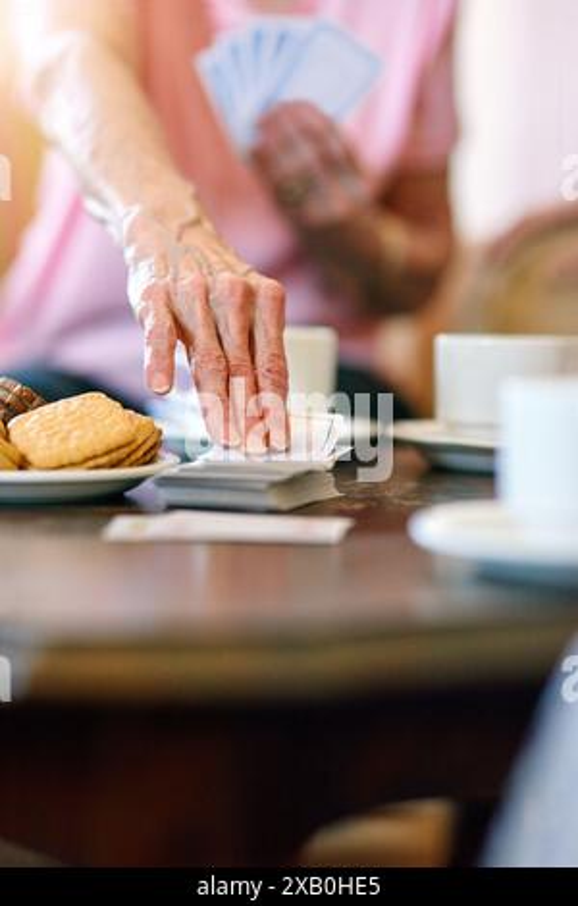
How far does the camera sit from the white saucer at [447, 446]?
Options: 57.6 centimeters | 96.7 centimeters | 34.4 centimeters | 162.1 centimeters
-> 96.7 centimeters
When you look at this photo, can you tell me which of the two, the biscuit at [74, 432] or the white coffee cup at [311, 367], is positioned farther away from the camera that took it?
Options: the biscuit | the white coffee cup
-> the white coffee cup
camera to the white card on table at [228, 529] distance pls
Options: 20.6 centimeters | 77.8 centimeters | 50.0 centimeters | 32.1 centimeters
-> 77.8 centimeters
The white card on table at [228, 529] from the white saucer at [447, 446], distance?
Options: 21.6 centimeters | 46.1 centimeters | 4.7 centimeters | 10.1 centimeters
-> 21.6 centimeters
